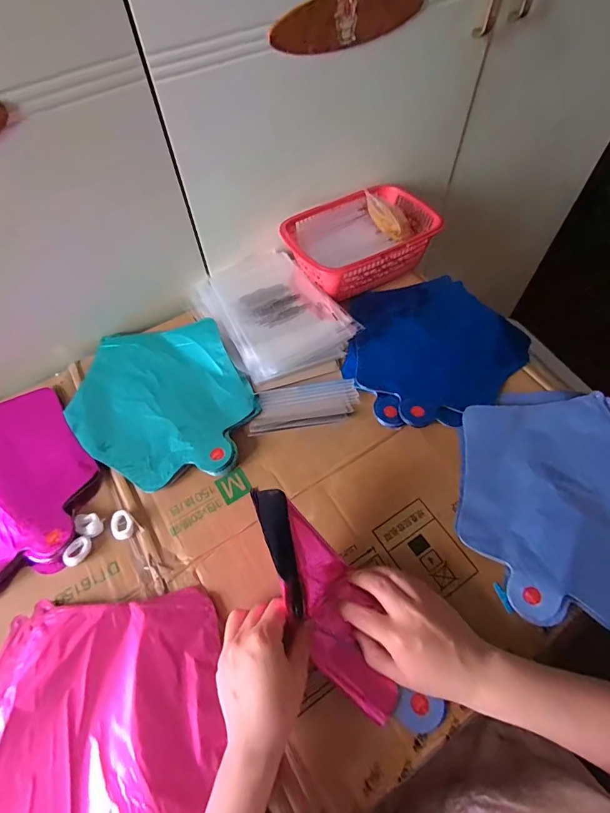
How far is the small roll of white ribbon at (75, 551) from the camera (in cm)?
42.0
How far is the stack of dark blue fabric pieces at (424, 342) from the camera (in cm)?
54.5
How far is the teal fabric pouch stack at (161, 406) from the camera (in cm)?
50.6
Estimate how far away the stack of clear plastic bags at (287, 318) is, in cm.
56.7
